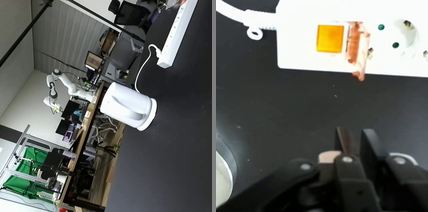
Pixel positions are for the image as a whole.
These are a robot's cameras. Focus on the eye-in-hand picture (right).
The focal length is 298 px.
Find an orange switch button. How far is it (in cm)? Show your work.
Location: (330, 39)
Edge pixels: (329, 53), (330, 25)
Apparent size = √((330 - 329)² + (53 - 25)²) = 28 px
True size ≈ 2.0 cm
Distance = focal length × true size / apparent size = 298 × 2.0 / 28 = 21.3 cm
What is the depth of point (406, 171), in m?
0.120
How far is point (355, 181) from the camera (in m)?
0.105
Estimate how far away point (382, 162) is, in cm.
13.0
